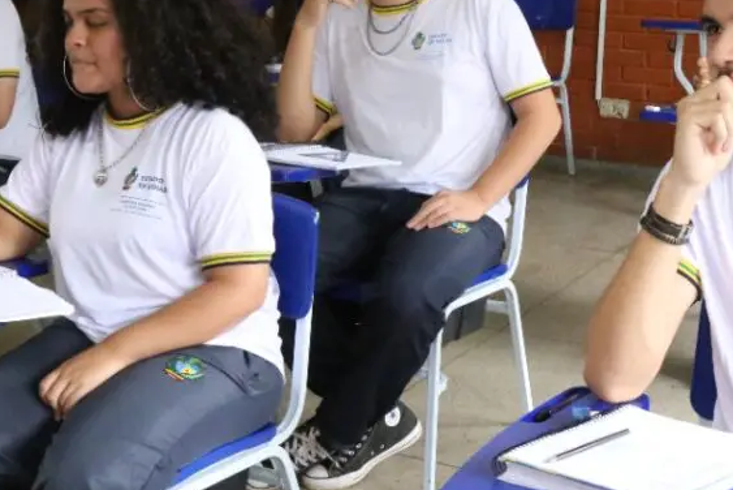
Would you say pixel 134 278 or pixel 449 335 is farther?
pixel 449 335

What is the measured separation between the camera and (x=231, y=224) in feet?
6.92

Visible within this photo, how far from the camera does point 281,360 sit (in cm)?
224

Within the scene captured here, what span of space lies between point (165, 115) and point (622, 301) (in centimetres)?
87

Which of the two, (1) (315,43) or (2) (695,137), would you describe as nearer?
(2) (695,137)

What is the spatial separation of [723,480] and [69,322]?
1.25 metres

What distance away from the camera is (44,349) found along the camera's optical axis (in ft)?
7.18

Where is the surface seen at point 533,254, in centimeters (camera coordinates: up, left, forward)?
(-4, -58, 481)

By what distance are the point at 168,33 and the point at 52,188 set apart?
349mm

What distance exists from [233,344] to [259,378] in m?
0.07

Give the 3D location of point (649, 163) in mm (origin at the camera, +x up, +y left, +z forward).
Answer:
(356, -1240, 6047)

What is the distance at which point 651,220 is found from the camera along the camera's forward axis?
1695 mm

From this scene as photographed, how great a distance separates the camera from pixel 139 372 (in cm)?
202

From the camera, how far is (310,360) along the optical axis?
3.04 metres

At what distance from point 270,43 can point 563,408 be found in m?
0.99

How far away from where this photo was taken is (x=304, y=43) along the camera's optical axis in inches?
126

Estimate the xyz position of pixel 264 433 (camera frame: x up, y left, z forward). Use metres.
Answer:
(-0.29, 0.16, 2.12)

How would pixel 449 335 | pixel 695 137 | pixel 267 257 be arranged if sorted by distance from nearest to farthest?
pixel 695 137 < pixel 267 257 < pixel 449 335

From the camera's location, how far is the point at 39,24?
7.72 ft

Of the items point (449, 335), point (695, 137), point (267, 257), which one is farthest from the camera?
point (449, 335)

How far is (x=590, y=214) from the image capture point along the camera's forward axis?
5.34m

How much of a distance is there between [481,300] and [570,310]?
127 cm

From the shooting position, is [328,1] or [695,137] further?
[328,1]
